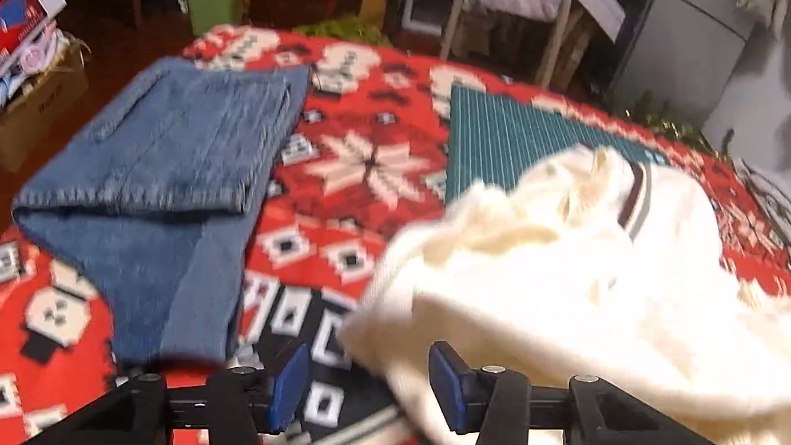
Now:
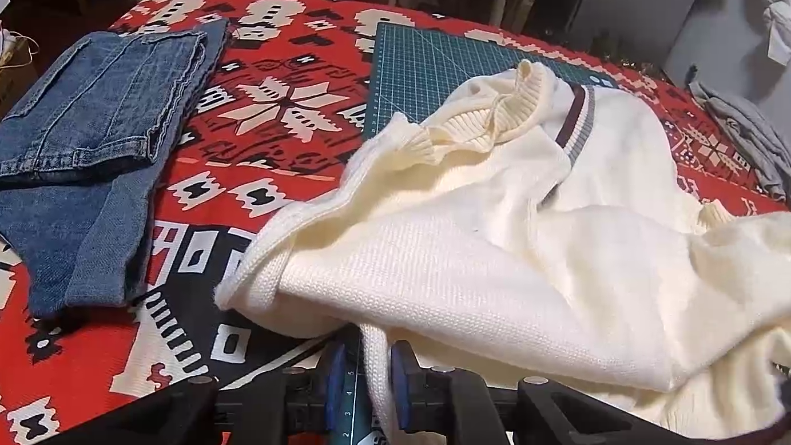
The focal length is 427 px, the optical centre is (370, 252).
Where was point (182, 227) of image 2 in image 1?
[273, 284]
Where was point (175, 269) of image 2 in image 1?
[268, 327]
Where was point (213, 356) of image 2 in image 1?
[307, 415]
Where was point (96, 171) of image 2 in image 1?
[184, 215]
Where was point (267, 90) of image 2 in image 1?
[352, 147]
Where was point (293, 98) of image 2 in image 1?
[377, 160]
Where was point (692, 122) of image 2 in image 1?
[734, 200]
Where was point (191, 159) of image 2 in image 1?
[280, 213]
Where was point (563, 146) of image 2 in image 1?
[624, 226]
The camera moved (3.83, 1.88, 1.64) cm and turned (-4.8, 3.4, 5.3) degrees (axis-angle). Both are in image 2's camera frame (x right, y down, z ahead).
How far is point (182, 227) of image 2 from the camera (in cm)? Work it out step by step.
Match in image 1: (273, 284)
Lens distortion: too large to triangulate
Depth by eye ≈ 23.3 cm
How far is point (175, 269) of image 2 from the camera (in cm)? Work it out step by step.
Match in image 1: (268, 327)
Lens distortion: too large to triangulate
Depth by eye ≈ 21.6 cm
